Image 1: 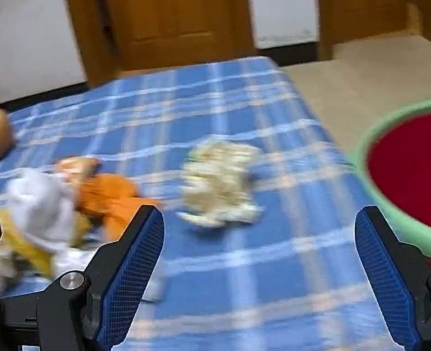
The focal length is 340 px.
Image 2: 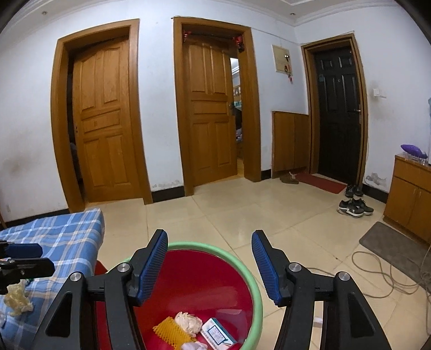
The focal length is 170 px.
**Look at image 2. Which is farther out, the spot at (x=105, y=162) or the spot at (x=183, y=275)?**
The spot at (x=105, y=162).

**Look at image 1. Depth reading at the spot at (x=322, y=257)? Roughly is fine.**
214 millimetres.

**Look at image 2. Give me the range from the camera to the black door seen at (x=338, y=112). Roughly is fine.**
1848 millimetres.

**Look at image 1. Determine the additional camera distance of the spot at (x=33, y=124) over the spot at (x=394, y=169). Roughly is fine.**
85 millimetres.

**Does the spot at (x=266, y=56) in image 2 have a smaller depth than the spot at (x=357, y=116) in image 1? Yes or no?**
No.

